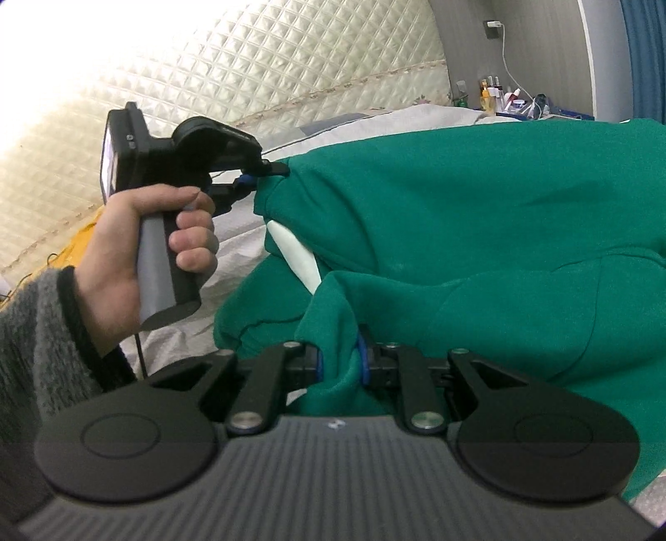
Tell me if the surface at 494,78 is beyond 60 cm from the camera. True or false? True
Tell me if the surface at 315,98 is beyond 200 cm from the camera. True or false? False
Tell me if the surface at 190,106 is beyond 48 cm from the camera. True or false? True
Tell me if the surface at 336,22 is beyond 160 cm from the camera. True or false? False
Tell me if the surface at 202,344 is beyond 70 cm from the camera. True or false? False
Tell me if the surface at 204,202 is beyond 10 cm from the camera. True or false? True
